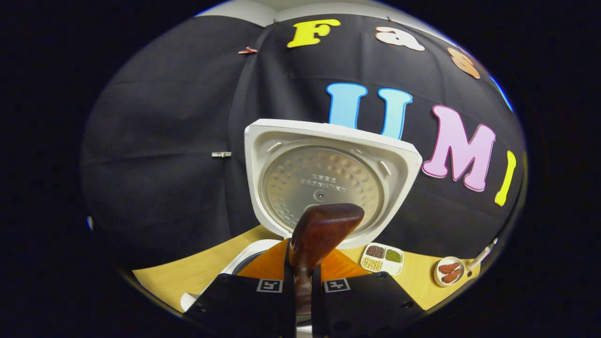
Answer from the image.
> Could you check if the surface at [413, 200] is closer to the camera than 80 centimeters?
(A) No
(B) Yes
B
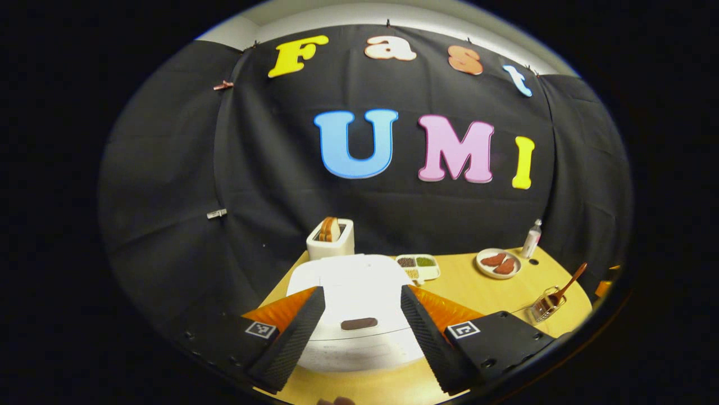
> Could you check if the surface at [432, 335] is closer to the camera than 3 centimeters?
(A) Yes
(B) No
B
